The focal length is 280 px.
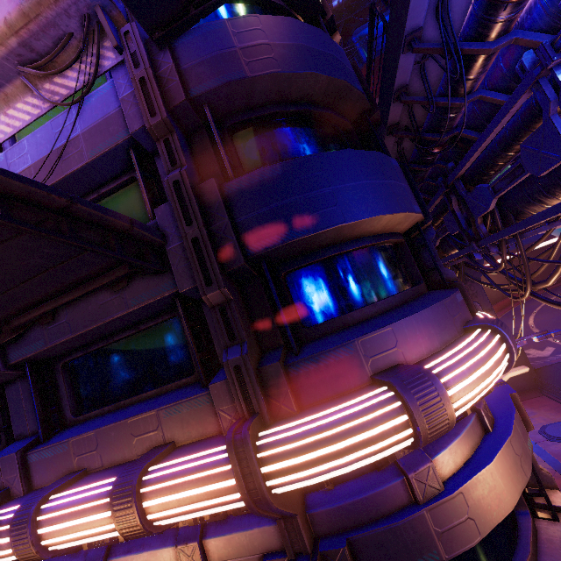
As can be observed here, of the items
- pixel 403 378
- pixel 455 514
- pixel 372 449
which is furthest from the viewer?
pixel 455 514

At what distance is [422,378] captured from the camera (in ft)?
11.3

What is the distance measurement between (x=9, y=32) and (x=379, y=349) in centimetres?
787

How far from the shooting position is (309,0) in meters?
6.82

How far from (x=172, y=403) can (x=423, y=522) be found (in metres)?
3.91

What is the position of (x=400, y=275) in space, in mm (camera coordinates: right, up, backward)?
(2444, 98, -5730)

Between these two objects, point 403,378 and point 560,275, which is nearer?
point 403,378

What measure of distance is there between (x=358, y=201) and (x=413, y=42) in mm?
3869

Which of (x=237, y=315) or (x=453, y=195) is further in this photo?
(x=453, y=195)

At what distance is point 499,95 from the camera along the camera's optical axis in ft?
21.5

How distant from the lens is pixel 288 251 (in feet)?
14.9

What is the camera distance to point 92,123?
17.6 ft

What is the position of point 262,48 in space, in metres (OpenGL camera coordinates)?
(-0.32, 4.11, -4.98)

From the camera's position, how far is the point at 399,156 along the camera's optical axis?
33.2 feet

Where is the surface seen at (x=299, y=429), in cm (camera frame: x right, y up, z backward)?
(22, -178, -335)

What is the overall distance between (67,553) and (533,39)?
39.9 ft

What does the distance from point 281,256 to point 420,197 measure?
398 centimetres

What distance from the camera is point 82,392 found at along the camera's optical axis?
5852 millimetres

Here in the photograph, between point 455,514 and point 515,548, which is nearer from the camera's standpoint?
point 455,514

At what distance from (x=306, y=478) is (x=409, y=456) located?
1790 mm

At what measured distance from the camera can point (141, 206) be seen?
5.80m

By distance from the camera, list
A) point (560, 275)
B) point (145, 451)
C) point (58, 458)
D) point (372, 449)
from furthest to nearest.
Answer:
point (560, 275)
point (58, 458)
point (145, 451)
point (372, 449)

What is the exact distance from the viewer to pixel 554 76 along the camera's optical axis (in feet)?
14.3
